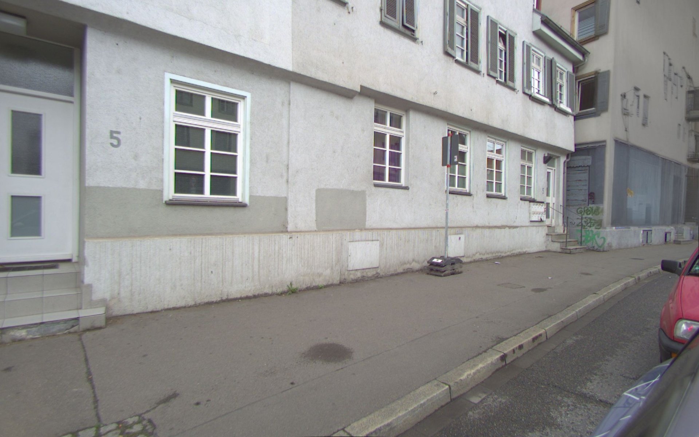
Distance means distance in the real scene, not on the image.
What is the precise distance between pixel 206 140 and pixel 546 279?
6.84m

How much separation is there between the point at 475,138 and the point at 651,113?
10672mm

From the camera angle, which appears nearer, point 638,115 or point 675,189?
point 638,115

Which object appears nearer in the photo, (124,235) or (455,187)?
(124,235)

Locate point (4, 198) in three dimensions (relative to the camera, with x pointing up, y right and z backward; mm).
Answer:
(189, -4283, -4554)

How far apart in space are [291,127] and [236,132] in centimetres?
93

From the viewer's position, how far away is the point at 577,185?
14.2 metres

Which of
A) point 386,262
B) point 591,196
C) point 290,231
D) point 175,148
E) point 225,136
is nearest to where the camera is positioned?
point 175,148

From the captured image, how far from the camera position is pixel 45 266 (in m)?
4.63

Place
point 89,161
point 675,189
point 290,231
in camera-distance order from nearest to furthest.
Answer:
point 89,161
point 290,231
point 675,189

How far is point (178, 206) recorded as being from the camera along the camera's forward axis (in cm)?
498

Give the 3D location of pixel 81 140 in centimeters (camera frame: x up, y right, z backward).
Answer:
(91, -334, -457)

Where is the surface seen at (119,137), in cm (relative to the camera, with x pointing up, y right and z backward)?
(92, -280, -449)

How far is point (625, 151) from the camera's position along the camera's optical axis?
1355cm

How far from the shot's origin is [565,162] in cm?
1357

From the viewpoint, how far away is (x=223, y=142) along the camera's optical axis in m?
5.42

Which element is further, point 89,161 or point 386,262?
point 386,262

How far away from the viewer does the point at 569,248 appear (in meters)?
12.1

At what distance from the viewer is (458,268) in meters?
7.91

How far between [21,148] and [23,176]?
134 centimetres

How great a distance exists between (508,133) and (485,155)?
1392 millimetres

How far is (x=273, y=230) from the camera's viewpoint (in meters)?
5.87

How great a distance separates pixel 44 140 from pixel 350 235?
4712 mm
